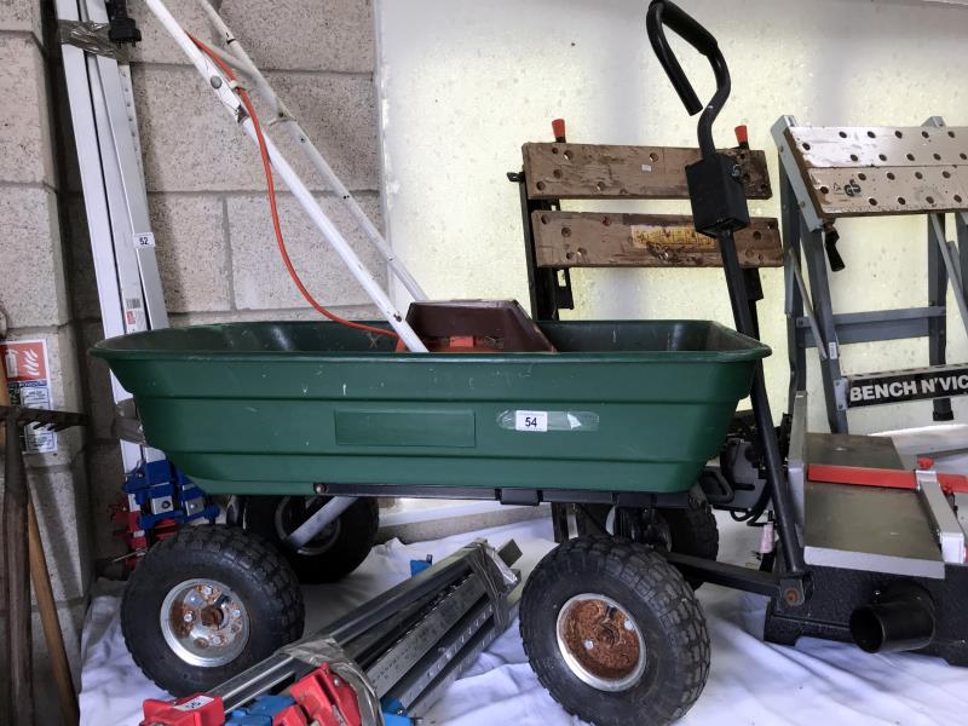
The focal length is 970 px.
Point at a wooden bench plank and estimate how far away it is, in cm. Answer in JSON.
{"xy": [645, 242], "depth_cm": 219.9}
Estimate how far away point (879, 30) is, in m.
2.487
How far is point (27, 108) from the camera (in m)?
1.632
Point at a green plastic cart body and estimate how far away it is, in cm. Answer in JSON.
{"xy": [436, 408], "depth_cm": 134.1}
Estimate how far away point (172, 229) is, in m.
1.891
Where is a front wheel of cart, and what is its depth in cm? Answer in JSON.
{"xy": [208, 608], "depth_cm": 146.8}
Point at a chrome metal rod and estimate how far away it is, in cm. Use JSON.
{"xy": [318, 522], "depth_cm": 160.7}
